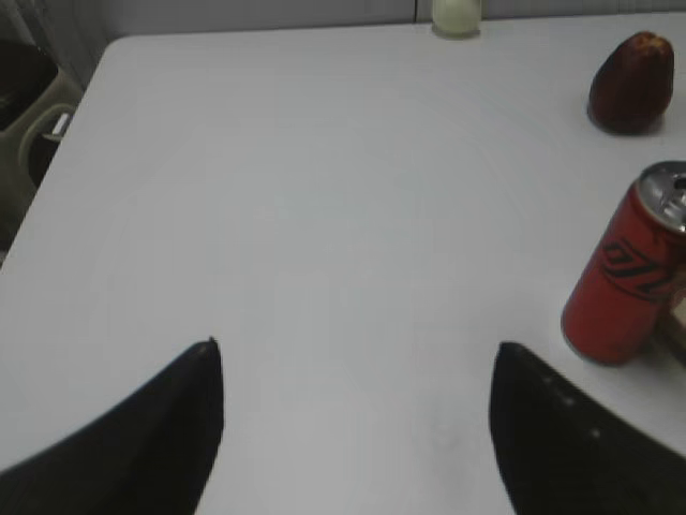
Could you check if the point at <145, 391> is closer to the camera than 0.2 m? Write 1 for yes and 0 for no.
1
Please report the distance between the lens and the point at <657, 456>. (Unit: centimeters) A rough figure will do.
7 cm
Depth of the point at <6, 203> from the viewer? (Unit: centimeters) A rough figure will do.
65 cm
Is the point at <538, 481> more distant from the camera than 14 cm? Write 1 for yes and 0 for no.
0
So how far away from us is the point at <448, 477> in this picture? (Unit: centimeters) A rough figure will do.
33 cm
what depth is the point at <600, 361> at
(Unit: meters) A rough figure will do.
0.37 m
